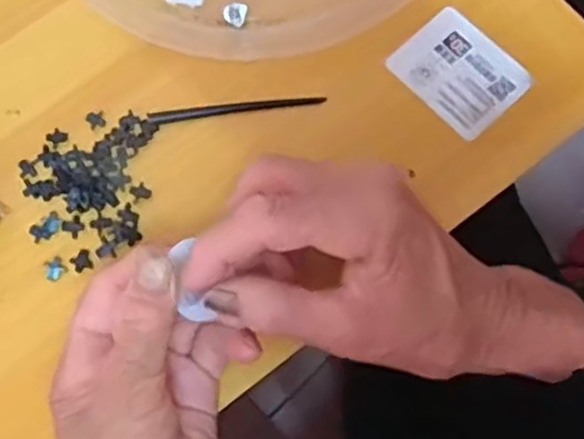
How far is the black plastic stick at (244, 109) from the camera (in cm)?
35.9
